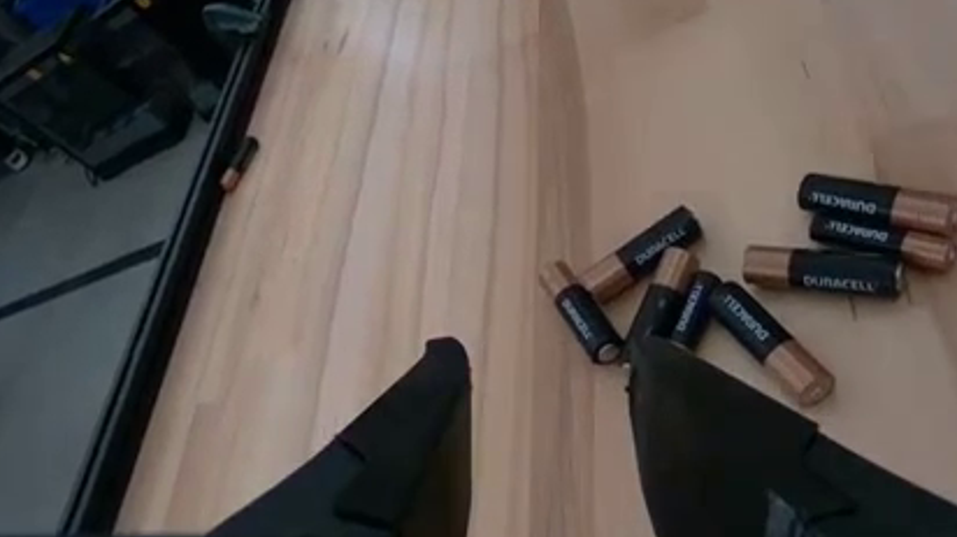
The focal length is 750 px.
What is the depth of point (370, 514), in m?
0.06
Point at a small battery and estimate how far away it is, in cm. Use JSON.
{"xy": [844, 198], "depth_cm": 25.4}
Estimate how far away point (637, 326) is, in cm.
27.2
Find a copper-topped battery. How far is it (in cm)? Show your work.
Pixel: (612, 275)
Edge pixels: (590, 290), (694, 220)
Span in the image = √((694 - 590)² + (290 - 220)²) = 125 px
Real span ≈ 4.8 cm
Depth = focal length × real span / span in the image = 750 × 4.8 / 125 = 28.8 cm
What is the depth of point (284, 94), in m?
0.56
